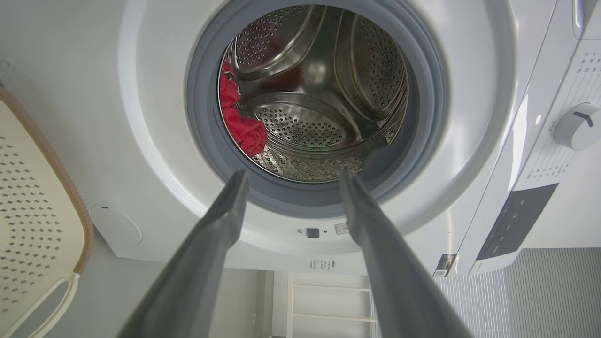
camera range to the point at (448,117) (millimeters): 296
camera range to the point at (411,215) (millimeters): 378
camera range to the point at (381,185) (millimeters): 360
